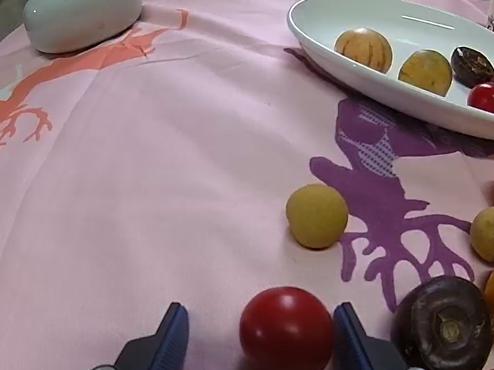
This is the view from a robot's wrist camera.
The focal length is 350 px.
Query: If someone wrote a plus sign in front of their answer for the length of the red tomato at pixel (287, 334) minus the length of the pale lidded jar, did they err?
Options: no | yes
Result: yes
Query: Shove the lone yellow-green fruit at pixel (315, 216) away from the pale lidded jar: does it go left or right in this picture?
Options: right | left
Result: right
Query: With 12 o'clock as straight ahead, which is closer to the direction of the pale lidded jar for a viewer at the camera looking where it looks: 9 o'clock or 3 o'clock?
Options: 9 o'clock | 3 o'clock
Result: 9 o'clock
Query: When grasped by the same hand, would the pale lidded jar stick out less far from the fingers than the red tomato at pixel (287, 334)?
Options: no | yes
Result: no
